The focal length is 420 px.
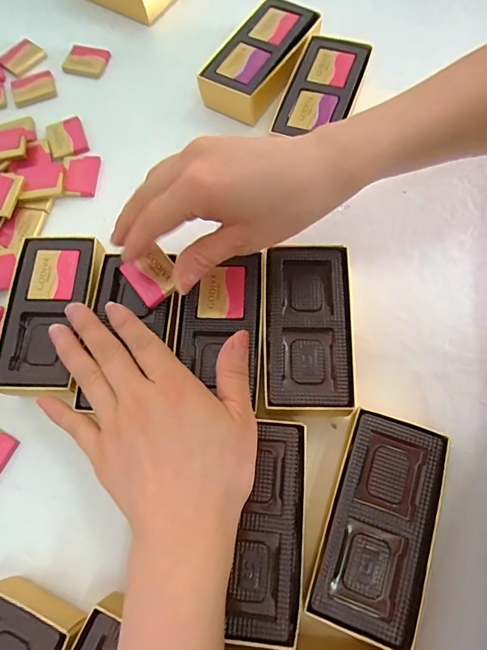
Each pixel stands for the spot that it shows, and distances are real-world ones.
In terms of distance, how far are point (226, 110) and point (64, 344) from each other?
9.81 inches

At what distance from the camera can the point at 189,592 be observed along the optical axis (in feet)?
0.596

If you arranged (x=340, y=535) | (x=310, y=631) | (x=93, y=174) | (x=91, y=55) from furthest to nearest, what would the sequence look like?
(x=91, y=55) → (x=93, y=174) → (x=340, y=535) → (x=310, y=631)

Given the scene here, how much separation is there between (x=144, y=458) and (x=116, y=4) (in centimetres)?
44.7

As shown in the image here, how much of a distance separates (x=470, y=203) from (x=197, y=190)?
0.238 m

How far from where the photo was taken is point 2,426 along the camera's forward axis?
0.294m

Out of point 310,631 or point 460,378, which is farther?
point 460,378

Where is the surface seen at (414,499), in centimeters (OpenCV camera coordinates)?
(9.9, 10.0, 24.1)

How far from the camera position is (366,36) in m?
0.455

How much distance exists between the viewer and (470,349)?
29.3 centimetres

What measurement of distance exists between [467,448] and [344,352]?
0.099 meters

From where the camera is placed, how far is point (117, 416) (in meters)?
0.238

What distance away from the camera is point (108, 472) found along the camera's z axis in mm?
233

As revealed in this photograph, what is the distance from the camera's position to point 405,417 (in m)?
0.280

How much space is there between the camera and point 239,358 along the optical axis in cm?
25.5

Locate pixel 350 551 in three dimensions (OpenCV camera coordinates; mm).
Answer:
(60, 127, 235)

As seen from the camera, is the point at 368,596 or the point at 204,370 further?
the point at 204,370

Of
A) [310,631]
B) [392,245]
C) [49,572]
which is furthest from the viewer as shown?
[392,245]

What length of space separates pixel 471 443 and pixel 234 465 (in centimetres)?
15.9

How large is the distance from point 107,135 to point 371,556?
0.387 metres

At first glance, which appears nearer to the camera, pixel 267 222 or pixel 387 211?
pixel 267 222

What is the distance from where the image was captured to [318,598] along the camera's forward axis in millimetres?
223

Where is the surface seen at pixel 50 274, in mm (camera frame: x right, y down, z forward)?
(-139, -36, 300)
